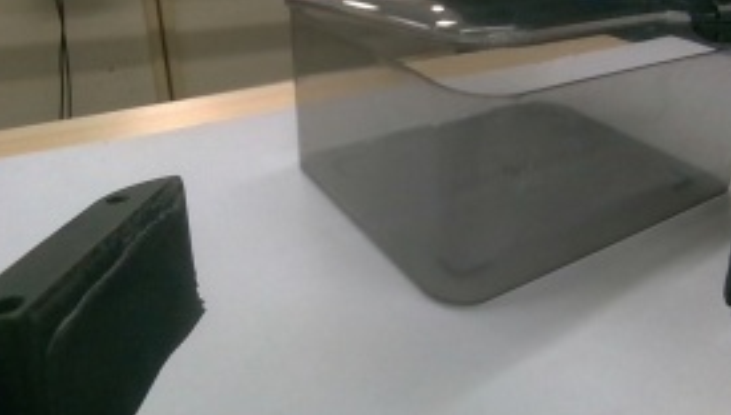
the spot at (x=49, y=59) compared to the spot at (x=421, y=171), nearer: The spot at (x=421, y=171).
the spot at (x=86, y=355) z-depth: 0.07 m.
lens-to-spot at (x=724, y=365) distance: 0.22 m.
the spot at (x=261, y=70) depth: 1.63 m.
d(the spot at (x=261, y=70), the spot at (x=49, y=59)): 0.53 m.
